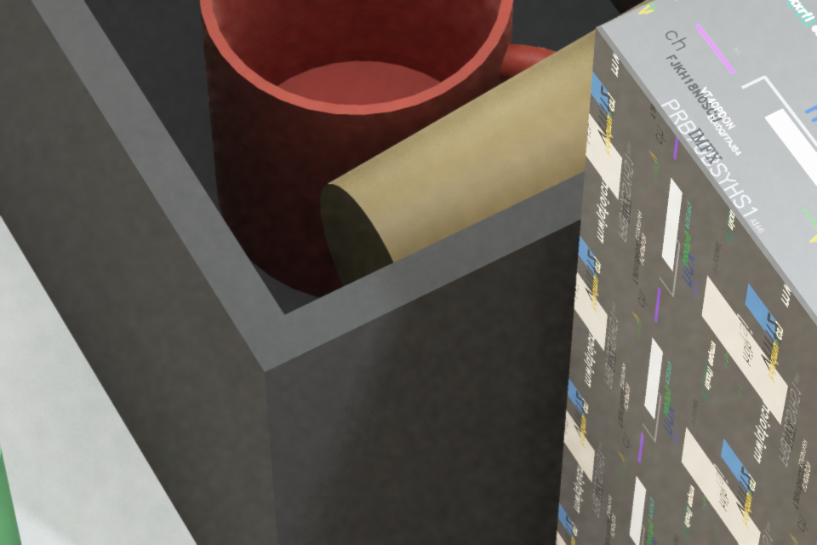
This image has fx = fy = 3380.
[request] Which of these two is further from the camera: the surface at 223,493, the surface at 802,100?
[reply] surface at 223,493
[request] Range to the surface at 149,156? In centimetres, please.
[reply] 76.9
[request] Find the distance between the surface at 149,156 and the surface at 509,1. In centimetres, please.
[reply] 15.0
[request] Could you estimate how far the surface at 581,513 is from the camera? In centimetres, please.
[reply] 80.6
